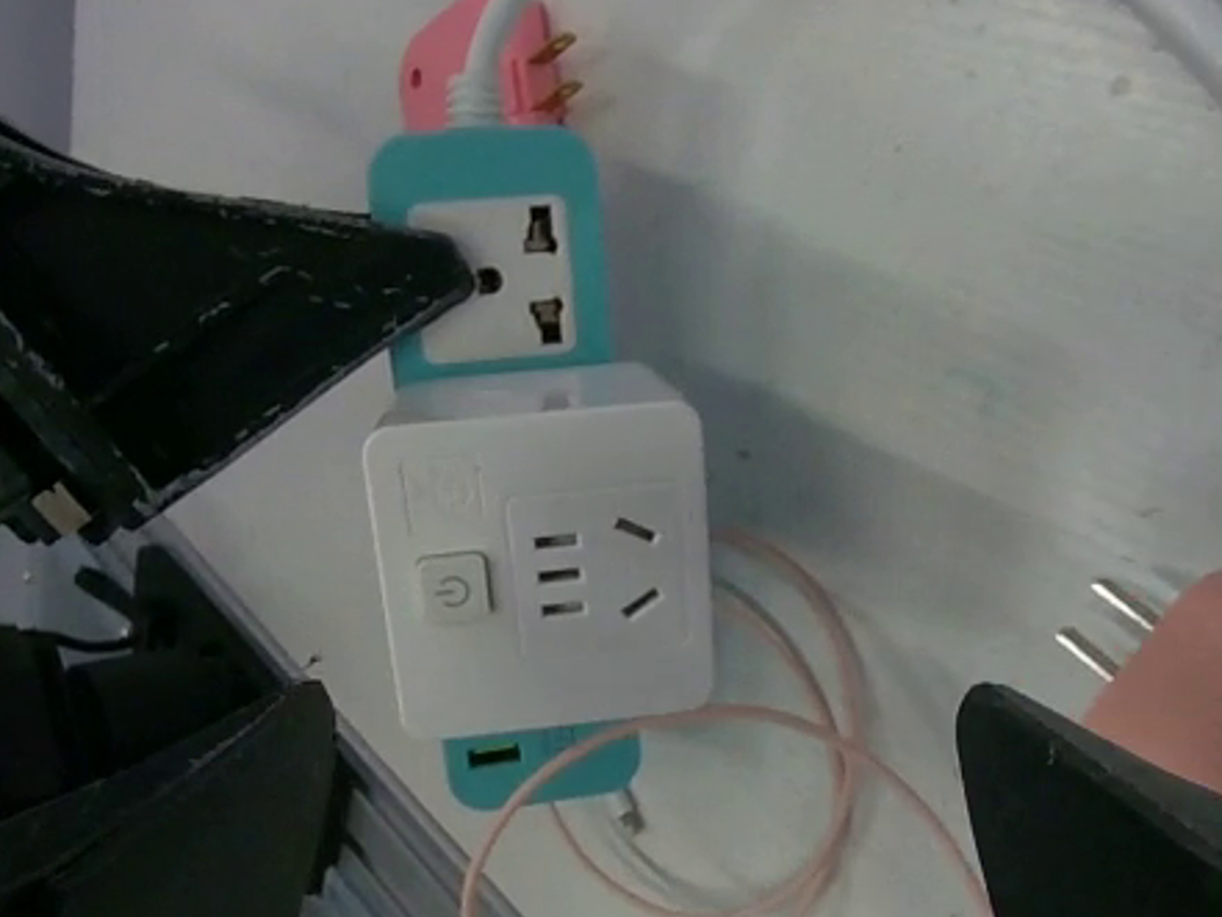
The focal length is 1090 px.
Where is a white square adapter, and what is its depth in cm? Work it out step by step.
Location: (536, 500)
Edge pixels: (381, 566), (709, 529)
Size in the image = √((709 - 381)² + (566 - 529)²) = 330 px
True size ≈ 5.7 cm
Distance from the camera = focal length · true size / size in the image = 1090 · 5.7 / 330 = 18.8 cm
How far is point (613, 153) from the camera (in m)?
0.29
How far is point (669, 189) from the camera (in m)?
0.28
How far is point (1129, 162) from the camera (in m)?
0.20
